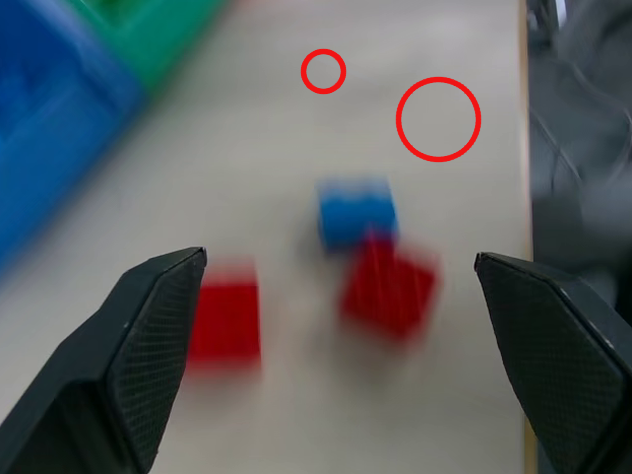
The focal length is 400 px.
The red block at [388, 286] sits 151 millimeters from the camera.
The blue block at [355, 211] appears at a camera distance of 175 millimeters.
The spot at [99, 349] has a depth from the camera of 60 millimeters.
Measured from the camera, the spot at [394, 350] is 154 millimeters away.
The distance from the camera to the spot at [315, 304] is 165 millimeters.
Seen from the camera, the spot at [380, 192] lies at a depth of 183 millimeters.
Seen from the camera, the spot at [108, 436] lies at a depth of 61 millimeters.
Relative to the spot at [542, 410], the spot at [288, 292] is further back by 94 millimeters.
